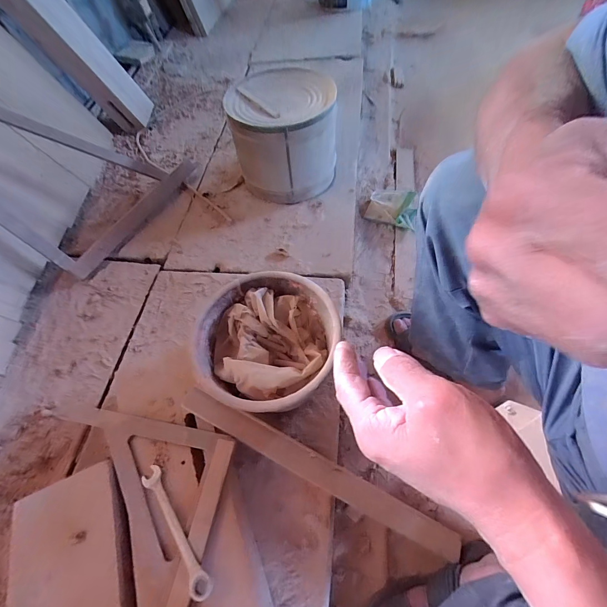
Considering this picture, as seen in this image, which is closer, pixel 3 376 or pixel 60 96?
pixel 3 376

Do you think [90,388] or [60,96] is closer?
[90,388]

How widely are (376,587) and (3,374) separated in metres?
0.829

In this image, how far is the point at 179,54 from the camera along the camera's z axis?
1327mm

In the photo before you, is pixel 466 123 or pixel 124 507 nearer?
pixel 124 507

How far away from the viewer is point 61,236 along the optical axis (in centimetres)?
86.7

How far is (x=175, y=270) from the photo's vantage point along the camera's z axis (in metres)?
0.797

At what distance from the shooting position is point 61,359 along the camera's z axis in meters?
0.683

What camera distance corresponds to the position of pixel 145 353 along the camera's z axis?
0.686 metres

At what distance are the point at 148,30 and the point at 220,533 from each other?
71.61 inches

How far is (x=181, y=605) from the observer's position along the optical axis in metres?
0.392

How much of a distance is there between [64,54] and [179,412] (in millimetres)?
1076

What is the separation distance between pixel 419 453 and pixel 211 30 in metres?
1.831

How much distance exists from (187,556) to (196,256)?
2.009 ft

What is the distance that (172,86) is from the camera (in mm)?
1220

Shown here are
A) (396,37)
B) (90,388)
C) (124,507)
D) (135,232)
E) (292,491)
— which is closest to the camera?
(124,507)

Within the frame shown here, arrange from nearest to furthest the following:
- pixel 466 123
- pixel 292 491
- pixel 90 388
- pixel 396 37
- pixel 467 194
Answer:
pixel 467 194
pixel 292 491
pixel 90 388
pixel 466 123
pixel 396 37

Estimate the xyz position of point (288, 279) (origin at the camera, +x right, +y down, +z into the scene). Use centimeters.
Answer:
(-2.5, -4.2, 54.1)

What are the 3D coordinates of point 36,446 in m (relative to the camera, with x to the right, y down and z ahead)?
(-0.505, 0.271, 0.595)

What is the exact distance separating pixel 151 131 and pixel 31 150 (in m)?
0.387

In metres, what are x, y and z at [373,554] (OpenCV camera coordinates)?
(0.117, 0.421, 0.528)

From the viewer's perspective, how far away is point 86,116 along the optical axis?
95.7 cm

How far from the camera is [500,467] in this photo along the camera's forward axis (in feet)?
0.500
